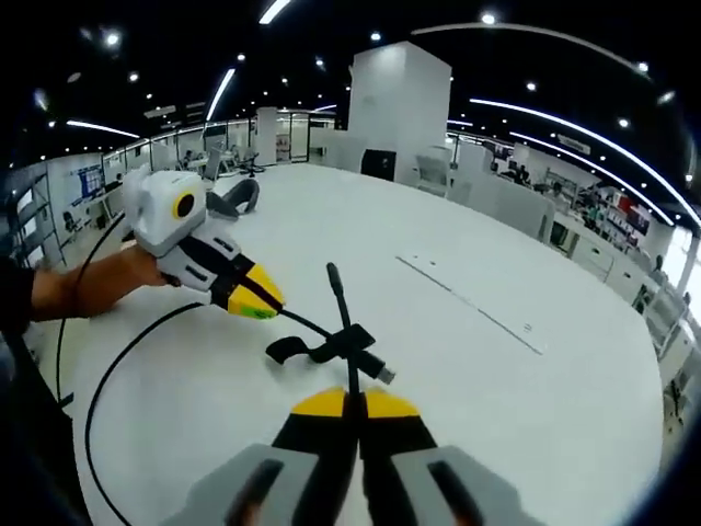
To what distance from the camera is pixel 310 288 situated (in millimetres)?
314

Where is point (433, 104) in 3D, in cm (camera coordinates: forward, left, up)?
(232.8, -109.5, 237.3)

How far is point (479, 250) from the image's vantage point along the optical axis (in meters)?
0.473

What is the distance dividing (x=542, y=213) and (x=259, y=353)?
1.036m

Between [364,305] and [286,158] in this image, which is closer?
[364,305]

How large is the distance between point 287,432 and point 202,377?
0.578 feet

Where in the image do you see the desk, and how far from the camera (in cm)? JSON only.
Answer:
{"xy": [527, 416], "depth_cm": 15.3}

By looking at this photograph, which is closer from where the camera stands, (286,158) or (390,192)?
(390,192)

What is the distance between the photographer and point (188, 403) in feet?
0.495

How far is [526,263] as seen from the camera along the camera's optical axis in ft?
1.461

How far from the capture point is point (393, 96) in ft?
7.026

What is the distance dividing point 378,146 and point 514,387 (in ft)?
10.130

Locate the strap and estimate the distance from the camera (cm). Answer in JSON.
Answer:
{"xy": [318, 349], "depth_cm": 22.4}

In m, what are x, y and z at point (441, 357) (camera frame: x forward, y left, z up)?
(0.226, -0.096, -0.084)

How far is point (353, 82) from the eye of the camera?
2.430 meters

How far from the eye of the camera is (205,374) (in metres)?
0.182

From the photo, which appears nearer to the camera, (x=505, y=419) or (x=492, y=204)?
(x=505, y=419)

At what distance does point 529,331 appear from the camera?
258 millimetres

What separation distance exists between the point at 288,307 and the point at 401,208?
1.740 feet
